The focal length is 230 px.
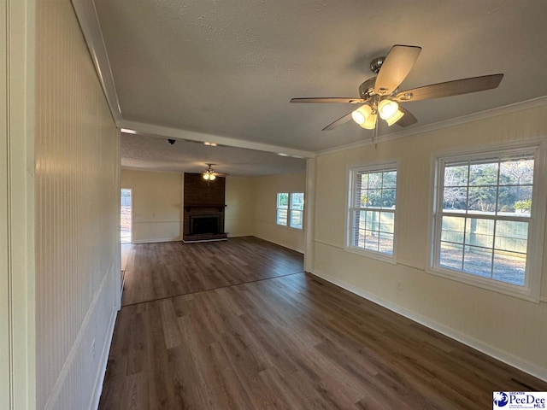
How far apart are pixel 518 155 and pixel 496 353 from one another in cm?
196

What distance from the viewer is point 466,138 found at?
98.5 inches

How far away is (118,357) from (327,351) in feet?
6.58

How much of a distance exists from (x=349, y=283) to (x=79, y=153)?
12.5 feet

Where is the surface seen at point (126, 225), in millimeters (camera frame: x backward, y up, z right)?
(-7105, -626, -4592)

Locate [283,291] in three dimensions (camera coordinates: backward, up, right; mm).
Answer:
(-3723, -1416, 160)

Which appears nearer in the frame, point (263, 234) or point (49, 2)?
point (49, 2)

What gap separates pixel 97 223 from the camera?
177 cm

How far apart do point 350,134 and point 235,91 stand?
190cm

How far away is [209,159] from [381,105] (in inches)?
169

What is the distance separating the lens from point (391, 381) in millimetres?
1927

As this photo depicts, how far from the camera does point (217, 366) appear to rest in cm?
205

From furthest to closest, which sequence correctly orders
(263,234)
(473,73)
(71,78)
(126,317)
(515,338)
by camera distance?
(263,234)
(126,317)
(515,338)
(473,73)
(71,78)

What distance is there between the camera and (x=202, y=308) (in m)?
3.10

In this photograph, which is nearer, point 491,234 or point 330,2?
point 330,2

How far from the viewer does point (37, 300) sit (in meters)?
0.73

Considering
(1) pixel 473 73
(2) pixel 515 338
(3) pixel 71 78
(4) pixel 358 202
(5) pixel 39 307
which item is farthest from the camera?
(4) pixel 358 202

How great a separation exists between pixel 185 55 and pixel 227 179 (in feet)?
23.3

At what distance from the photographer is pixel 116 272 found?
287 centimetres

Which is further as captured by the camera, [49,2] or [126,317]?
[126,317]

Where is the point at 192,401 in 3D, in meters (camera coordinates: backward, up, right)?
(-1.70, -1.47, -0.60)

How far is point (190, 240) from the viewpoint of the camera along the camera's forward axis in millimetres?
7547

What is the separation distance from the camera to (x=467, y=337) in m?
2.45
